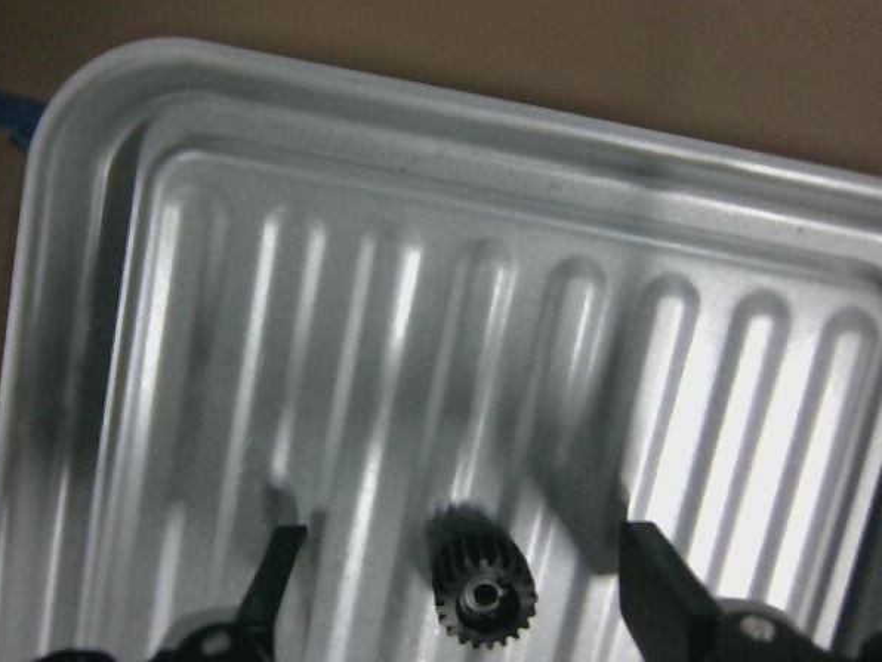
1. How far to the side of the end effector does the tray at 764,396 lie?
Right 66 mm.
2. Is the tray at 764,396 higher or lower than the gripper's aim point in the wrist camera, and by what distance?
Up 38 mm.
